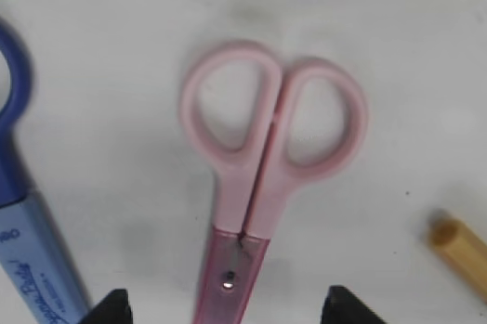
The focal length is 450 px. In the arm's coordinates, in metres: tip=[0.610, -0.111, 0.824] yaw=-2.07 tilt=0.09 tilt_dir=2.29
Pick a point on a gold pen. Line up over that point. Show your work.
Gold pen: pixel (478, 269)
Going straight down, the gripper lands at: (225, 250)
Gap right in the image ≈ 0.077 m
Gap up in the image ≈ -0.003 m
Image right, in the arm's axes = (cos(yaw), sin(yaw)) = (cos(-2.07), sin(-2.07)) = (-0.479, -0.878)
Image up, in the arm's axes = (-sin(yaw), cos(yaw)) = (0.878, -0.479)
Move = gap right × image right + gap up × image up = 0.077 × (-0.479, -0.878) + (-0.003) × (0.878, -0.479) = (-0.040, -0.066) m
Target = tip + move = (0.610, -0.111) + (-0.040, -0.066) = (0.570, -0.177) m
Distance to move = √((-0.040)² + (-0.066)²) = 0.077 m
Already lined up (within 0.02 m)? 0.077 ≥ 0.02, so no
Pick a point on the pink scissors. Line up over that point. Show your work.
Pink scissors: pixel (250, 186)
Going straight down, the gripper lands at: (225, 250)
Gap right in the image ≈ 0.008 m
Gap up in the image ≈ 0.021 m
Image right, in the arm's axes = (cos(yaw), sin(yaw)) = (cos(-2.07), sin(-2.07)) = (-0.479, -0.878)
Image up, in the arm's axes = (-sin(yaw), cos(yaw)) = (0.878, -0.479)
Move = gap right × image right + gap up × image up = 0.008 × (-0.479, -0.878) + 0.021 × (0.878, -0.479) = (0.015, -0.017) m
Target = tip + move = (0.610, -0.111) + (0.015, -0.017) = (0.625, -0.128) m
Distance to move = √(0.015² + (-0.017)²) = 0.023 m
Already lined up (within 0.02 m)? 0.023 ≥ 0.02, so no
